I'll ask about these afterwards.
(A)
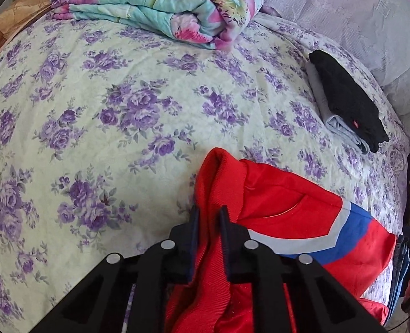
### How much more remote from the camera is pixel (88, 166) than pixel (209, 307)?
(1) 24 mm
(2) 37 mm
1

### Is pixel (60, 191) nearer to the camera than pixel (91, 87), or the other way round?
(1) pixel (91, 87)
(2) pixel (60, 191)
2

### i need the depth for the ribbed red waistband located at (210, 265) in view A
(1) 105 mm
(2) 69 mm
1

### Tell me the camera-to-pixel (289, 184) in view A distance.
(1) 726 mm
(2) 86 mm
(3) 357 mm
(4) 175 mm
4

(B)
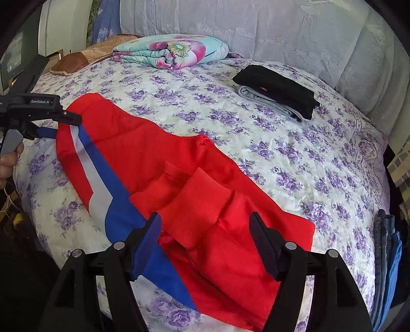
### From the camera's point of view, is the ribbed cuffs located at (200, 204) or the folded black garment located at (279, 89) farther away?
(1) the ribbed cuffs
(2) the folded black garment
2

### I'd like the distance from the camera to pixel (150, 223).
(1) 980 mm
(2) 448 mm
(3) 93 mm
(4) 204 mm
3

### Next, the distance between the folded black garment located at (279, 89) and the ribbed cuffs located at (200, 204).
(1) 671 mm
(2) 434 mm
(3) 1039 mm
2

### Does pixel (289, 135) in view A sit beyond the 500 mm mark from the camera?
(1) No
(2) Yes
1

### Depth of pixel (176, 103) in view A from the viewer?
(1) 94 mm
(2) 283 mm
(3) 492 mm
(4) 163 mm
4

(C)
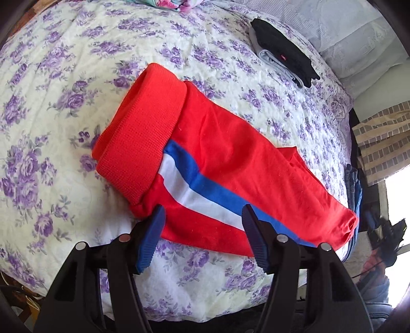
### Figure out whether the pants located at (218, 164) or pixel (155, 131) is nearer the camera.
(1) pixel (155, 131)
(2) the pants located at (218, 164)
1

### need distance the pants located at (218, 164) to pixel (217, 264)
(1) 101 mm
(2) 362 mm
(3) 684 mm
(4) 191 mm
1

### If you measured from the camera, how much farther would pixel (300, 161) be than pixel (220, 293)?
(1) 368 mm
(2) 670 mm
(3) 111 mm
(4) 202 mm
3

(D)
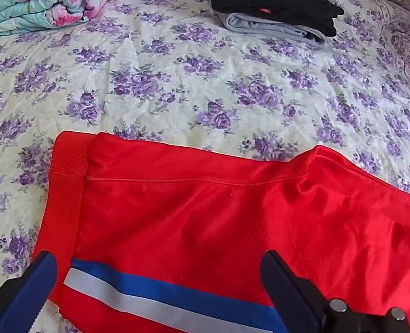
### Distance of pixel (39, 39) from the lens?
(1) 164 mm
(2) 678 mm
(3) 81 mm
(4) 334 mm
4

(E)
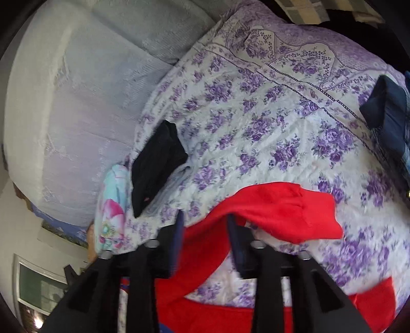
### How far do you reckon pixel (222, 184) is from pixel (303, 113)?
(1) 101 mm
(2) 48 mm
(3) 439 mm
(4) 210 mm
4

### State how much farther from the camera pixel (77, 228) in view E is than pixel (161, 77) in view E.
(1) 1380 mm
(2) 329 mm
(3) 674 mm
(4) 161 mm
3

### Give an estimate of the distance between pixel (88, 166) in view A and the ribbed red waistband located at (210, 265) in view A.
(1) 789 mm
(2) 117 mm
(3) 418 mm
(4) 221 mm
2

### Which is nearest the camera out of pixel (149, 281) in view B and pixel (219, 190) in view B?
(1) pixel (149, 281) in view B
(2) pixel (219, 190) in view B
1

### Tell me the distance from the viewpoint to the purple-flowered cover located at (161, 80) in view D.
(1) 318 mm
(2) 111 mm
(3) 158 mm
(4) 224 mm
1

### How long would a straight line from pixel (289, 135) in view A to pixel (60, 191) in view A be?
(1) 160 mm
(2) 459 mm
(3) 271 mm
3

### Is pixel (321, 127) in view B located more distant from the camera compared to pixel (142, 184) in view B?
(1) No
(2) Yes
2

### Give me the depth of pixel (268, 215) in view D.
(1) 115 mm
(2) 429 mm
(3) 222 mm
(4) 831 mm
3

